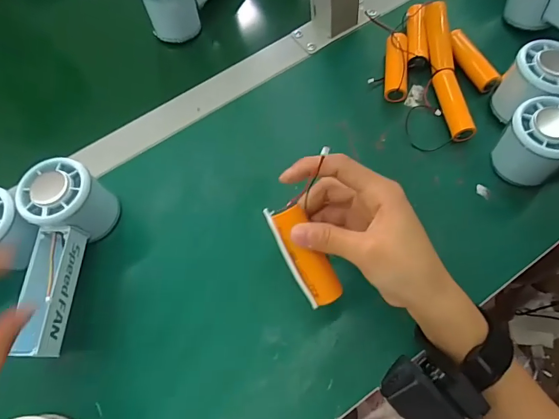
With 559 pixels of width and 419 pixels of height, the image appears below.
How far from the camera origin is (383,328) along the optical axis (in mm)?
292

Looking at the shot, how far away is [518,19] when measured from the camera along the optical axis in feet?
1.307

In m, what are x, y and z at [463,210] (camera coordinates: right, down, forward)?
(0.167, 0.001, 0.339)

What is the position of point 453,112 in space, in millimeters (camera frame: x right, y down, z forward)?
(166, -93, 357)

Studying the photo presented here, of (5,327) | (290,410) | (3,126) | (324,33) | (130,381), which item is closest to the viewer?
(5,327)

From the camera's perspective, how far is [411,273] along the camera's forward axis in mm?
226

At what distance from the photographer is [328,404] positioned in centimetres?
28.4

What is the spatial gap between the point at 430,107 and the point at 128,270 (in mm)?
326

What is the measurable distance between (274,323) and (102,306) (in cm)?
14.9

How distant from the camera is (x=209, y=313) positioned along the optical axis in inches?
13.34

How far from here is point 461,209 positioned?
33.9 cm

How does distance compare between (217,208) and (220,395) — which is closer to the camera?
(220,395)

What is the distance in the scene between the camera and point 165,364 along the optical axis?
325mm

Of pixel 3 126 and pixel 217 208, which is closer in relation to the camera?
pixel 217 208

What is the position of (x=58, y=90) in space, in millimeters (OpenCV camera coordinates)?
(-572, -312, 1058)

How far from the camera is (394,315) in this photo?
291mm

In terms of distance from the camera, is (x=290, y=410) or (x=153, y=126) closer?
(x=290, y=410)

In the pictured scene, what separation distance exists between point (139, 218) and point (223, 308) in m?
0.117

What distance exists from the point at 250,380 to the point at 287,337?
4.3 centimetres

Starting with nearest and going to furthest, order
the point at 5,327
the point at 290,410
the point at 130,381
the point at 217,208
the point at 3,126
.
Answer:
the point at 5,327
the point at 290,410
the point at 130,381
the point at 217,208
the point at 3,126

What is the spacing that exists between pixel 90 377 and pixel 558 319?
31.07 inches

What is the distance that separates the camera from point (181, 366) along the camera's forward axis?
1.060 feet
